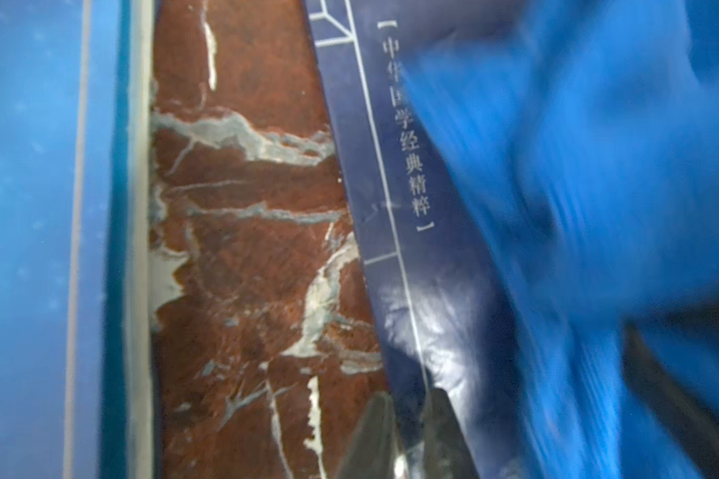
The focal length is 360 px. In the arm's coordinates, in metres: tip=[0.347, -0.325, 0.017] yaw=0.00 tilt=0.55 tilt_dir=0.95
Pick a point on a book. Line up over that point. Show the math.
Book: pixel (22, 20)
Spot straight below the gripper: (404, 401)
Offset right in the image: about -0.076 m
Offset up in the image: about 0.083 m
Image right, in the arm's axes = (cos(yaw), sin(yaw)) = (cos(0.00), sin(0.00)) = (1.000, 0.000)
Image up, in the arm's axes = (-sin(yaw), cos(yaw)) = (0.000, 1.000)
Move = offset right * image right + offset up * image up = -0.076 * (1.000, 0.000) + 0.083 * (0.000, 1.000) = (-0.076, 0.083) m
Goal = tip + move = (0.347, -0.325) + (-0.076, 0.083) = (0.271, -0.242) m
Distance to move = sqrt((-0.076)^2 + 0.083^2) = 0.113 m
Lined up to begin with (within 0.02 m)? 0.113 >= 0.02, so no
